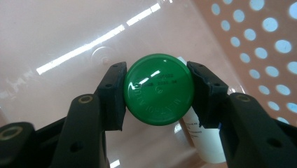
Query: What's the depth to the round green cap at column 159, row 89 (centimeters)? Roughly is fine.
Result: Around 9 cm.
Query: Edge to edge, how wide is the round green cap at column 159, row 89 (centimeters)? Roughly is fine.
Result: Around 4 cm.
